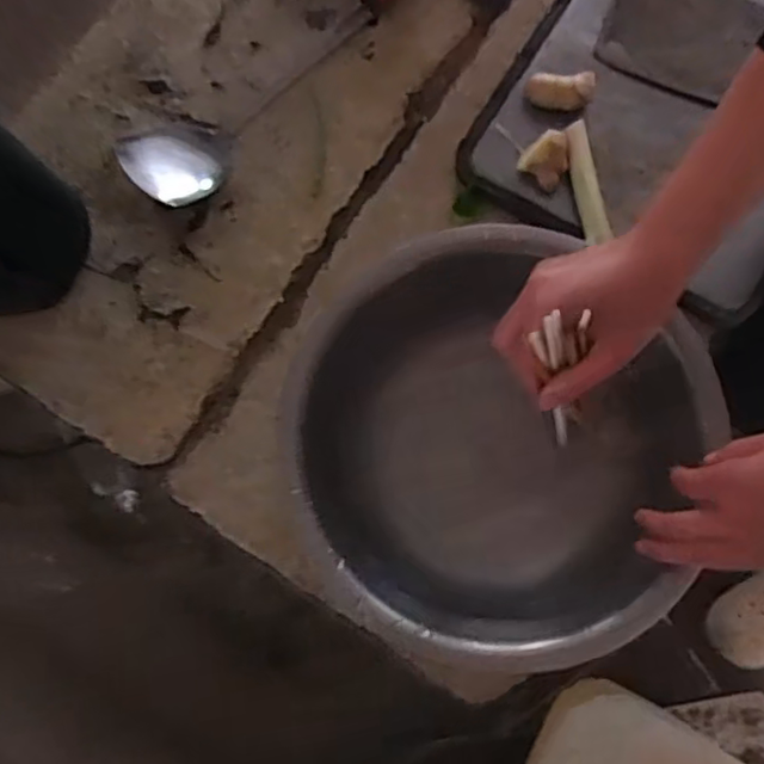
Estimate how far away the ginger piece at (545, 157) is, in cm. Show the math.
Opposite edges: (564, 131), (530, 175)
Real size ~ 4.9 cm
Size in pixels = sqrt((564 - 530)**2 + (175 - 131)**2) = 56 px
Focal length ~ 760 px
Depth = focal length * real size / size in pixels = 760 * 4.9 / 56 = 66.5 cm
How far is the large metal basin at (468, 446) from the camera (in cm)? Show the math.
Opposite edges: (510, 224), (510, 674)
Real size ~ 35.1 cm
Size in pixels = 674 - 224 = 450 px
Depth = focal length * real size / size in pixels = 760 * 35.1 / 450 = 59.3 cm
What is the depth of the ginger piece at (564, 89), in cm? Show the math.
Opposite edges: (523, 93), (594, 90)
Real size ~ 6.4 cm
Size in pixels = sqrt((594 - 523)**2 + (93 - 90)**2) = 71 px
Depth = focal length * real size / size in pixels = 760 * 6.4 / 71 = 68.5 cm
